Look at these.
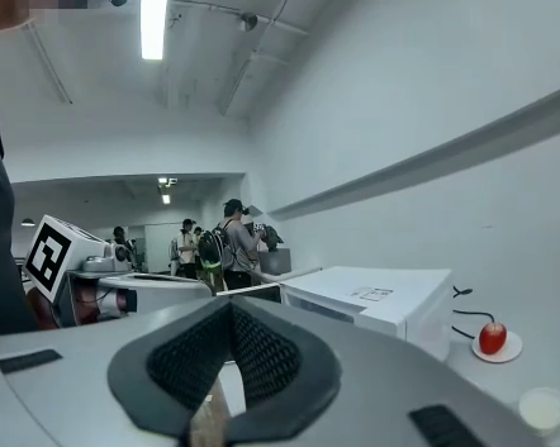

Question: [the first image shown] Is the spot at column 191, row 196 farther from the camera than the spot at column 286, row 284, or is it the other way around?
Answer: spot at column 191, row 196

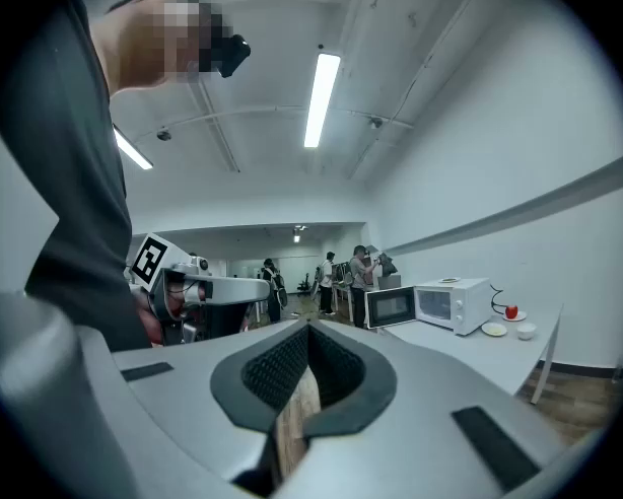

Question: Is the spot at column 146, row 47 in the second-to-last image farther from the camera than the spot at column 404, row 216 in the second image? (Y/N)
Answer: N

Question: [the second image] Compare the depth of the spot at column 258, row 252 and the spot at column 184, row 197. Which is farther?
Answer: spot at column 258, row 252

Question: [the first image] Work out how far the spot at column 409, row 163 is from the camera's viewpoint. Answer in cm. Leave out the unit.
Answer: 122

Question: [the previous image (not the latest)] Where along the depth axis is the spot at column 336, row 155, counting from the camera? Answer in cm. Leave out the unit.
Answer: 161

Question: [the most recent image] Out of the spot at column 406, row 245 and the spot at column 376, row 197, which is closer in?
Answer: spot at column 406, row 245

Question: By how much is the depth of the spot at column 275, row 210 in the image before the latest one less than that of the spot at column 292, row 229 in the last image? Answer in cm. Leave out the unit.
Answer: 291

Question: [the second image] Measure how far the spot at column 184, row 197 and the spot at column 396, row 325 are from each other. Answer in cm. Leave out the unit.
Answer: 420

